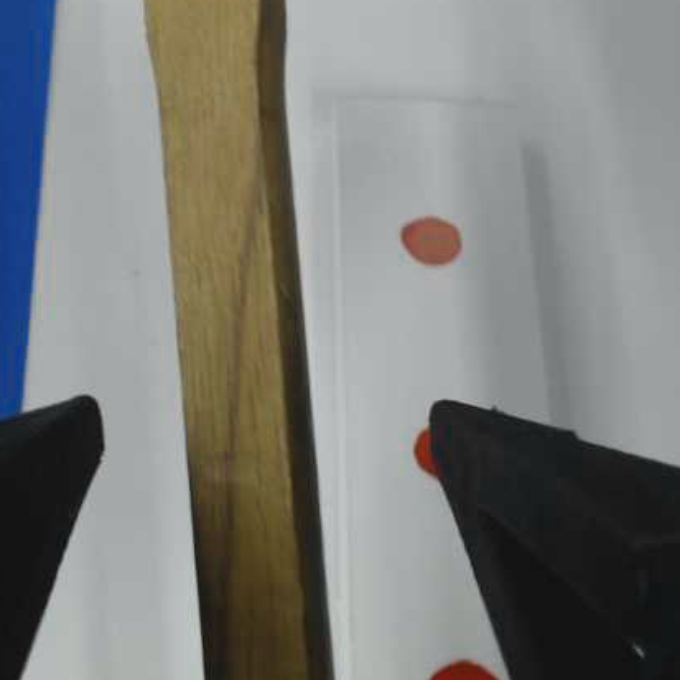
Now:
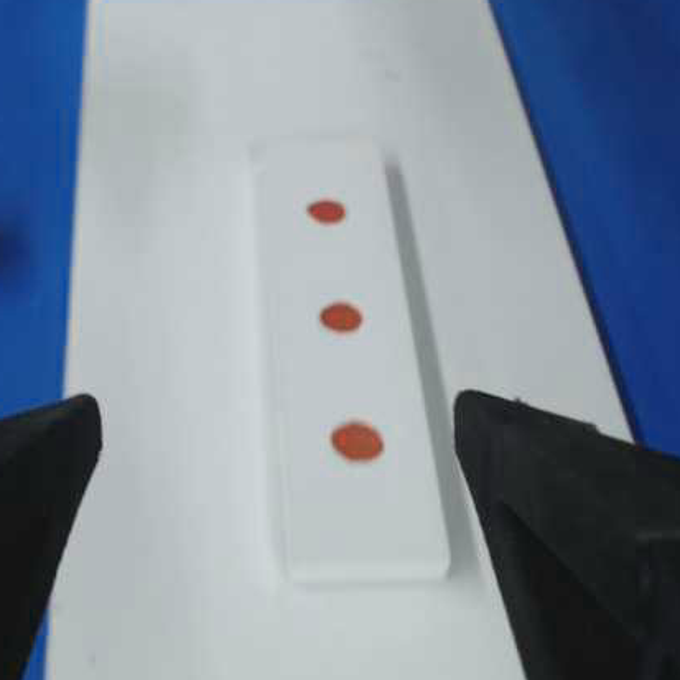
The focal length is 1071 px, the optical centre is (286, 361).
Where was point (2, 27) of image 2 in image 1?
out of view
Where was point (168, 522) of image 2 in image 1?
out of view
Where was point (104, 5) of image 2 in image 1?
out of view
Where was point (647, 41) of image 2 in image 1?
out of view
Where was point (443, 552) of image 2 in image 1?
out of view
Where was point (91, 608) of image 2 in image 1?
out of view
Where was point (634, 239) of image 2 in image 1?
out of view
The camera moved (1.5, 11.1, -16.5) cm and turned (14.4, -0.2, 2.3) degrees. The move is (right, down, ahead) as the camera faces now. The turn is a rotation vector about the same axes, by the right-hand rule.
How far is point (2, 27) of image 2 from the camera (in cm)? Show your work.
Match in image 1: out of view, so can't triangulate
Depth by eye ≈ 55.9 cm
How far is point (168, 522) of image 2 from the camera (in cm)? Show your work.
Match in image 1: out of view, so can't triangulate
Depth by eye ≈ 38.1 cm
